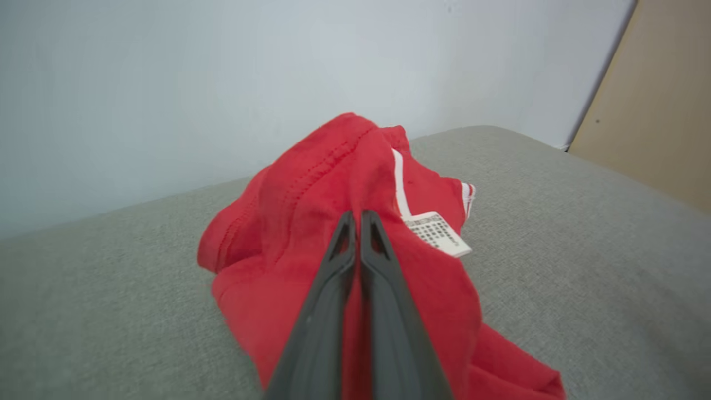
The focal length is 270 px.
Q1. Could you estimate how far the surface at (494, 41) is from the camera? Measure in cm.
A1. 64.4cm

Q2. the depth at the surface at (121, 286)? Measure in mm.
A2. 182mm

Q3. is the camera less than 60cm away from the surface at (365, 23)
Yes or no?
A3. yes

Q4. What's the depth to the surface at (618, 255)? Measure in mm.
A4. 263mm

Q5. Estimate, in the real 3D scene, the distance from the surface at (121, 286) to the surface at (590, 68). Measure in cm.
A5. 138.7cm

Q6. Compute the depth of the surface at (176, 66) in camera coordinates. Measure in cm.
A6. 35.8cm

